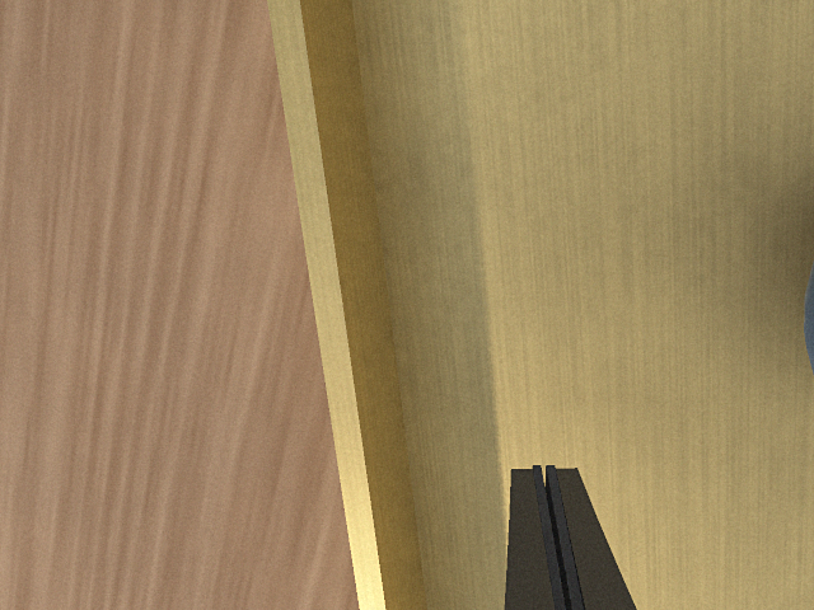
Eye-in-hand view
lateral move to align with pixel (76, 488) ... 0.11 m to the left
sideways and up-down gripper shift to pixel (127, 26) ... 0.08 m to the left / 0.06 m up
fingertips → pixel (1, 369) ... 0.15 m
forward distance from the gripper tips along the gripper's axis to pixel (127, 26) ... 0.08 m
